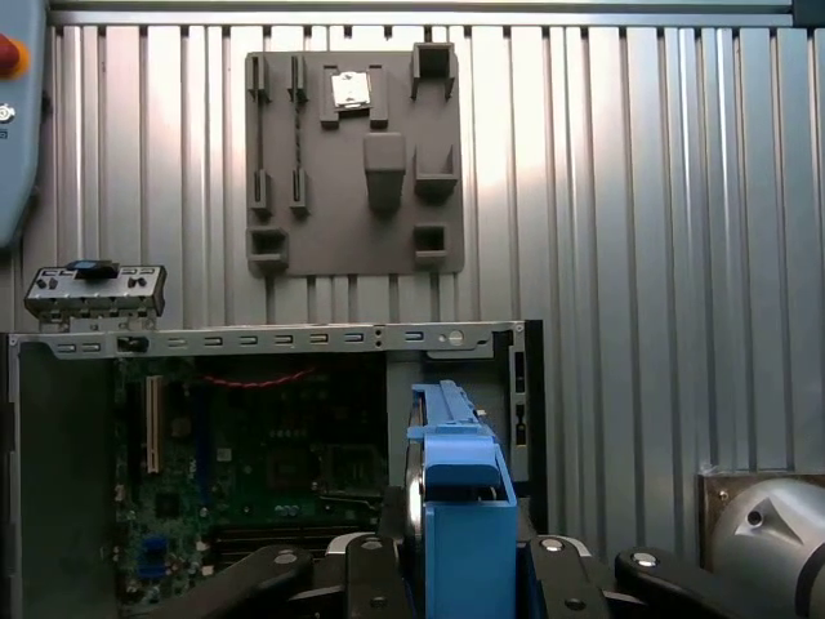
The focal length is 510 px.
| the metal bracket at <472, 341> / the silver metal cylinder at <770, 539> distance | 362 mm. |
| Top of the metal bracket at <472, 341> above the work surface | 179 mm. |
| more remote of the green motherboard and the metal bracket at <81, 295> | The green motherboard. |
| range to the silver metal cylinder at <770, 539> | 453 mm. |
